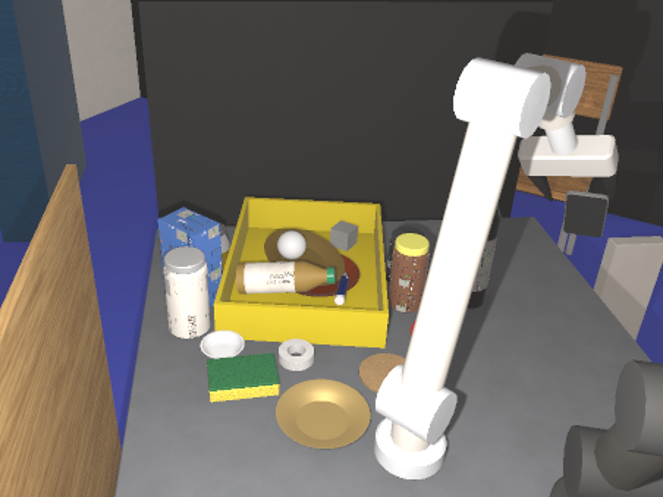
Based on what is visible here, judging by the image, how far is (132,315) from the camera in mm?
2564

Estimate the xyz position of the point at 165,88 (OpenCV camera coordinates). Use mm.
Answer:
(-372, -357, 1496)

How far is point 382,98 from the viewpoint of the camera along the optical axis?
62.35 inches

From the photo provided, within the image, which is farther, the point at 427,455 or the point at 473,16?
the point at 473,16

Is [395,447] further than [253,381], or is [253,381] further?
[253,381]

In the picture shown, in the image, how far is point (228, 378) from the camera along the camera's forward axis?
107.6 cm

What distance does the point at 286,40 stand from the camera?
1479 millimetres

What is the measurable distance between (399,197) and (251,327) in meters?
0.68

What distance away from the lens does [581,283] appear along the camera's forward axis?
1.41 m

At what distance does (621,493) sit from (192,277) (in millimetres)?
691

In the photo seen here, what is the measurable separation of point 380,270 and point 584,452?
1.763ft

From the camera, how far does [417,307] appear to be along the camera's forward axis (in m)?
1.29

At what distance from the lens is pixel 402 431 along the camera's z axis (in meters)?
0.95

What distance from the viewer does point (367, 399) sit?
1.09 m

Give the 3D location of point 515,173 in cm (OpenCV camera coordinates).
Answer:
(46.6, -19.0, 174.2)

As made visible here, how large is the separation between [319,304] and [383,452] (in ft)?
1.29
